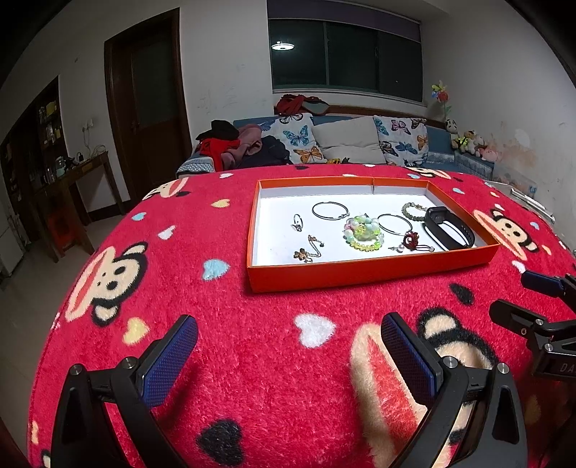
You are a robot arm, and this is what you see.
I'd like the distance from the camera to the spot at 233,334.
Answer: 15.7 cm from the camera.
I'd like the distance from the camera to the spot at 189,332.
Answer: 10.1 cm from the camera.
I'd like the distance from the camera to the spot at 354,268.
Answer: 17.5 cm from the camera.
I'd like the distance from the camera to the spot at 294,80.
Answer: 201.0 cm from the camera.
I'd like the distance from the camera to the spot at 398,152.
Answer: 159.4 cm from the camera.
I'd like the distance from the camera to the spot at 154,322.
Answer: 16.4 cm from the camera.
